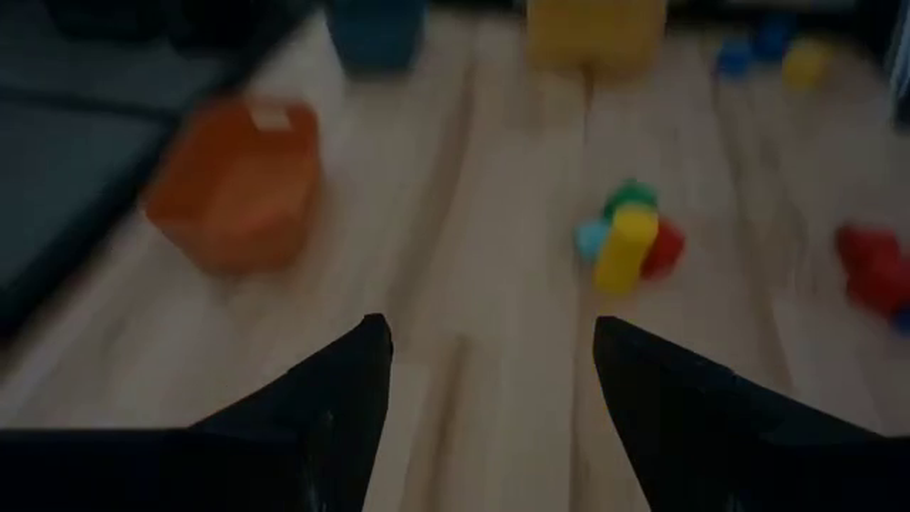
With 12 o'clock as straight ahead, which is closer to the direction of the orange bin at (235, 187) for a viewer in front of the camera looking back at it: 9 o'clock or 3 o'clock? 3 o'clock
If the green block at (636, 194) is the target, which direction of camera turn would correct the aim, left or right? right
